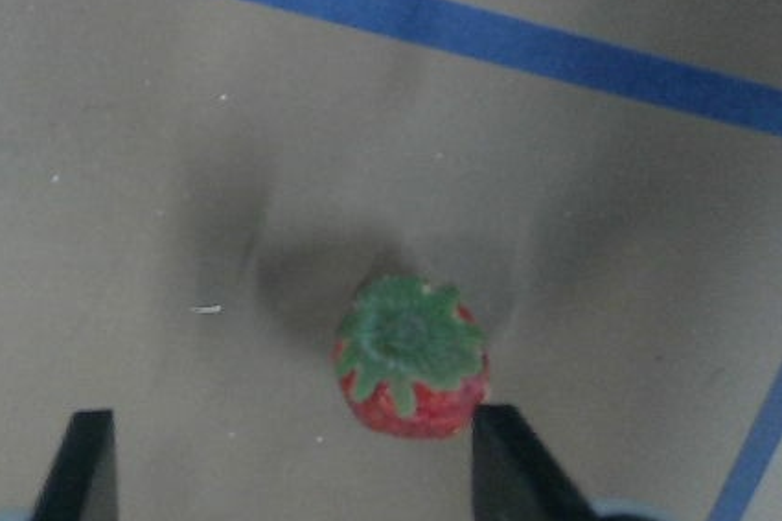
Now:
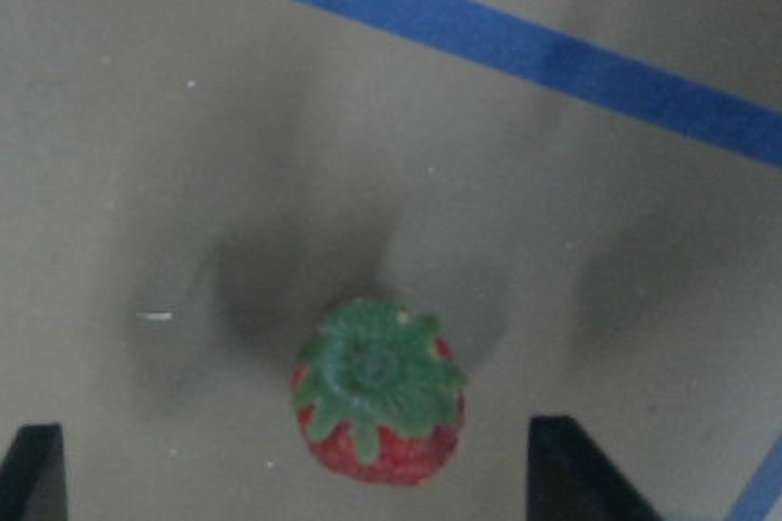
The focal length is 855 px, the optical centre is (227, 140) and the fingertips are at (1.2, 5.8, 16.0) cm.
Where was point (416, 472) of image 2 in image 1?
[450, 422]
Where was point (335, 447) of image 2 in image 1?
[377, 405]
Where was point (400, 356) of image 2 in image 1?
[427, 321]
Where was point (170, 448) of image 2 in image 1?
[228, 431]
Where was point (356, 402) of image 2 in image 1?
[391, 364]
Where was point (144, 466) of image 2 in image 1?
[206, 450]
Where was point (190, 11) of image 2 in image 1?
[218, 34]
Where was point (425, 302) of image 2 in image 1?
[444, 274]
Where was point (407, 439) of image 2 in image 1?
[440, 392]
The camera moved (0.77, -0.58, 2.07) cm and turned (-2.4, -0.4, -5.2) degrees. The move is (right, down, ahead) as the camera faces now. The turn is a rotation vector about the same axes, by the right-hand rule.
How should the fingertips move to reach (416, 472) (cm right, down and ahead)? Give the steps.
In image 1: (450, 422)
Lens distortion: small
Without the rotation = (450, 422) rotated by (2.4, 0.4, 5.2) degrees = (429, 402)
Shift in y = 402 - 472 = -70 px
Pixels from centre = 402 - 140 = 262 px
Depth = (focal length * move down - pixels from centre * move ahead) / shift = (855 * (-0.58) - 262 * 2.07) / (-70) = (-495.9 - 542.34) / (-70) = -1038.24 / (-70) = 14.8 cm
Right of the camera = (x - centre x) * depth / focal length = (416 - 227) * 14.8 / 855 = 3.3 cm
Down from the camera = (y - centre y) * depth / focal length = (472 - 140) * 14.8 / 855 = 5.7 cm
Offset = (right, down, depth) - fingertips = (3.3, 5.7, 14.8) - (1.2, 5.8, 16.0) = (2.1, -0.1, -1.2) cm
Between the fingers? maybe
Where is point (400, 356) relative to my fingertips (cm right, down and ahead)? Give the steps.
In image 1: (427, 321)
Lens distortion: small
Without the rotation = (427, 321) rotated by (2.4, 0.4, 5.2) degrees = (416, 302)
Shift in y = 302 - 356 = -54 px
Pixels from centre = 302 - 140 = 162 px
Depth = (focal length * move down - pixels from centre * move ahead) / shift = (855 * (-0.58) - 162 * 2.07) / (-54) = (-495.9 - 335.34) / (-54) = -831.24 / (-54) = 15.4 cm
Right of the camera = (x - centre x) * depth / focal length = (400 - 227) * 15.4 / 855 = 3.1 cm
Down from the camera = (y - centre y) * depth / focal length = (356 - 140) * 15.4 / 855 = 3.9 cm
Offset = (right, down, depth) - fingertips = (3.1, 3.9, 15.4) - (1.2, 5.8, 16.0) = (1.9, -1.9, -0.6) cm
Between the fingers? no
